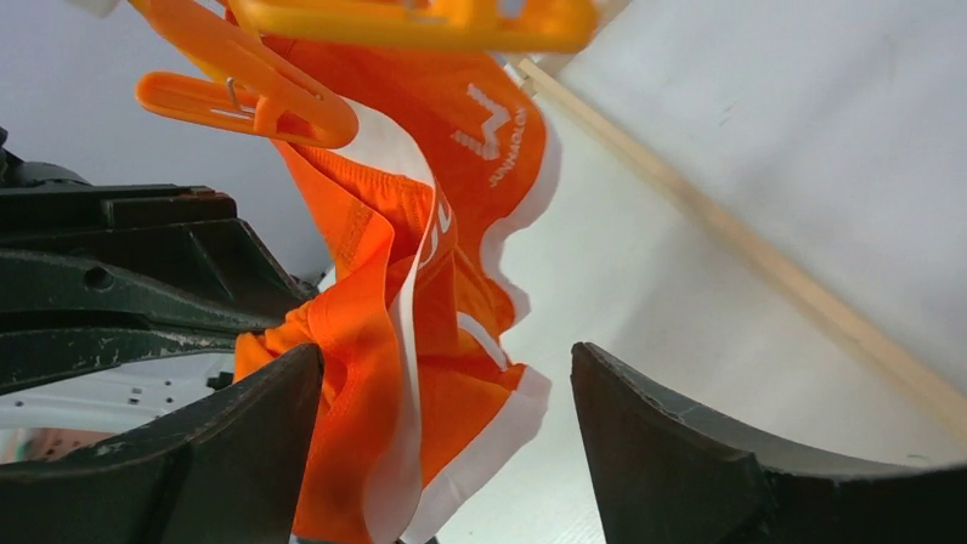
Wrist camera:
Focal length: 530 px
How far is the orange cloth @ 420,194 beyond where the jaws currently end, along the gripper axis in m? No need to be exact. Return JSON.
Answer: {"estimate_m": 0.05}
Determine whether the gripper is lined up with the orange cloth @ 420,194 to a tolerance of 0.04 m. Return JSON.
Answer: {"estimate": true}
